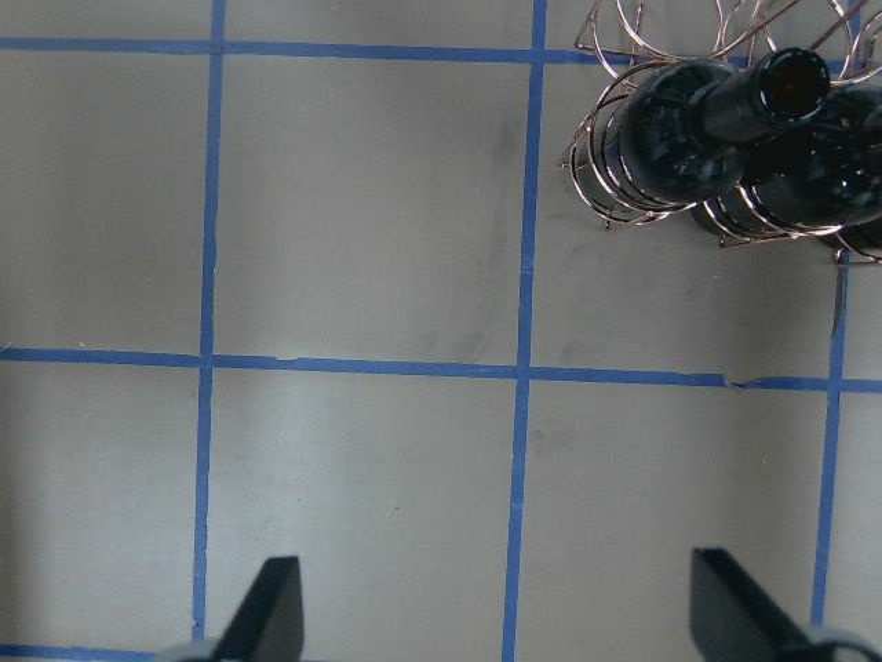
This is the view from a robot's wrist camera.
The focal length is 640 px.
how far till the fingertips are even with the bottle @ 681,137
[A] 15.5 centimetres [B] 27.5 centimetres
A
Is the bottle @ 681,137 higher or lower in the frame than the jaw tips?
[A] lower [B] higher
B
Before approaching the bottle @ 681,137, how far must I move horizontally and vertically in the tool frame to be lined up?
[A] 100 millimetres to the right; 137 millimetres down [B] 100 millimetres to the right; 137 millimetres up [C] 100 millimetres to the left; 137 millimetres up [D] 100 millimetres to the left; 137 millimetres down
B
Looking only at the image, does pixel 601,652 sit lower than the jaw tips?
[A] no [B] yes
B
